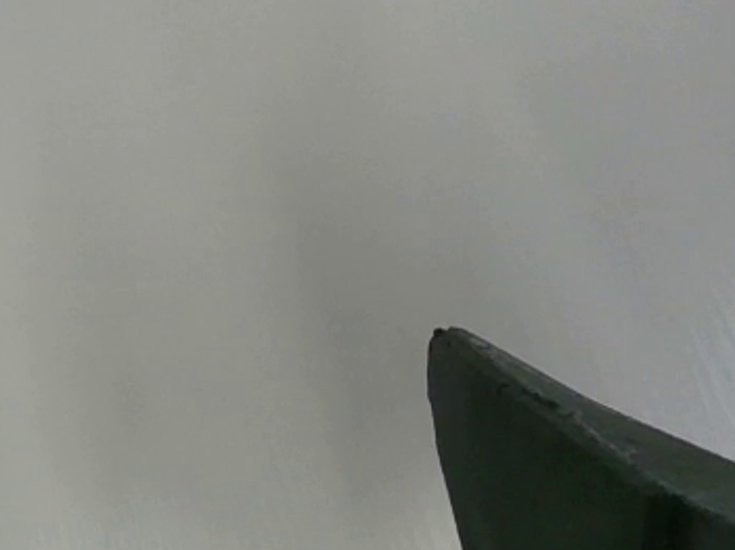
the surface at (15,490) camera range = 0.306 meters
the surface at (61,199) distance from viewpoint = 0.316 meters
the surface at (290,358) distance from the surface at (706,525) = 0.212 meters
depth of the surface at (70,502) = 0.300 meters
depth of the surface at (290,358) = 0.287 meters
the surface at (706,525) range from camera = 0.082 meters
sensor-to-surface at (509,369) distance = 0.129 meters
